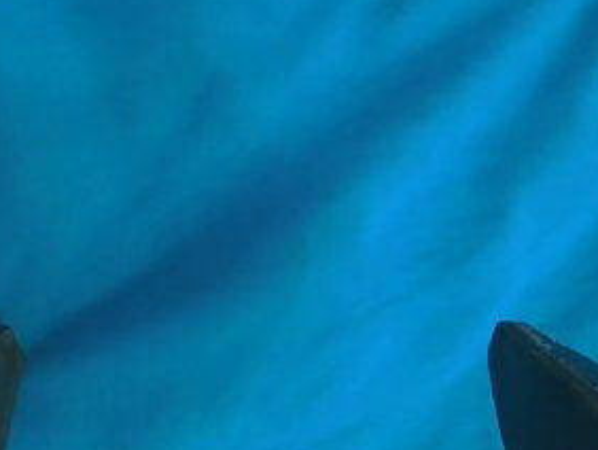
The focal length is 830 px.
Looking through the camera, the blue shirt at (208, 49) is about 6in away.
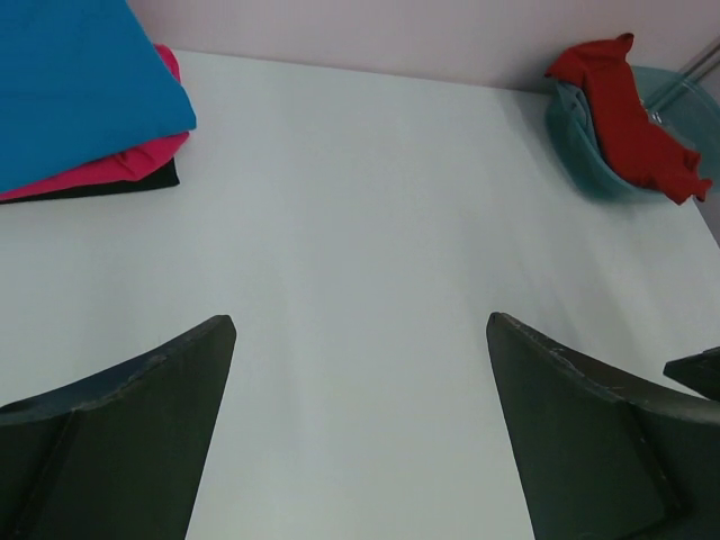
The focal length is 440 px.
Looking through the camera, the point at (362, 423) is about 17in away.
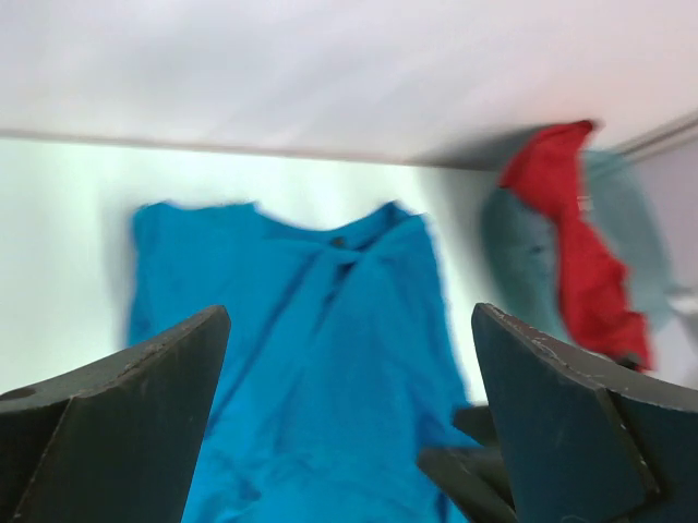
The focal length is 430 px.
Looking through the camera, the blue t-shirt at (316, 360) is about 13in away.
